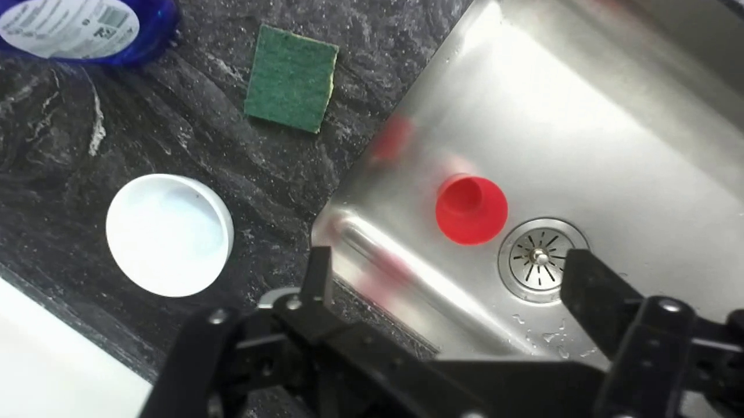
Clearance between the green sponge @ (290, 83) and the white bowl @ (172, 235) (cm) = 7.0
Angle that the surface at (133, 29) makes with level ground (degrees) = 90
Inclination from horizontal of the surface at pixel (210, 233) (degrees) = 3
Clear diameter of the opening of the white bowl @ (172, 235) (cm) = 10.8
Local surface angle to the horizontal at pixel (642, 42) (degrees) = 34
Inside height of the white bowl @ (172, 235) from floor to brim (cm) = 4.7
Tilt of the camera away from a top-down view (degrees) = 15
